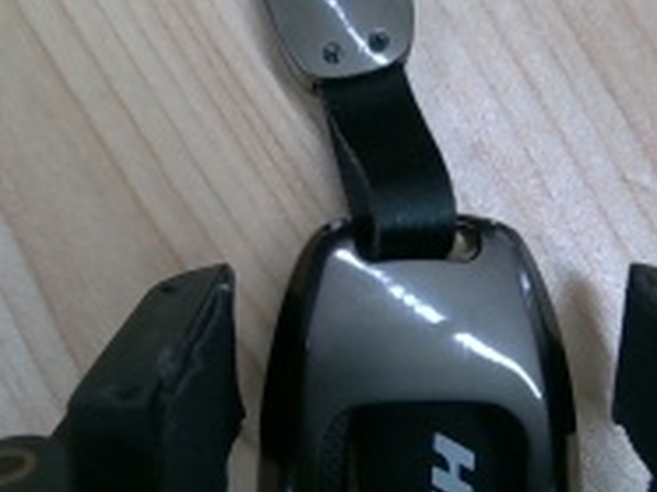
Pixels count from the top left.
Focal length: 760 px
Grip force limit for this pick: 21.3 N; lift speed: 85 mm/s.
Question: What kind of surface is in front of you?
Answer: Light wood with visible grain

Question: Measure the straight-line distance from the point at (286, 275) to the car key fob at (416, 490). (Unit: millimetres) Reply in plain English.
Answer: Estimated: 36 mm.

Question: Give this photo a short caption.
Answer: Key fob with a black strap between gripper jaws

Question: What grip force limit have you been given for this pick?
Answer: 21.3 N

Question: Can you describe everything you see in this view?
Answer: A shiny dark grey key fob with a black center lies on a pale wooden surface, with a black strap looped through its top end and joined to a metal piece. My two dark gripper fingers are on either side of it. Light reflects off the fob's glossy casing, and its lower end is cut off by the edge of the photo.

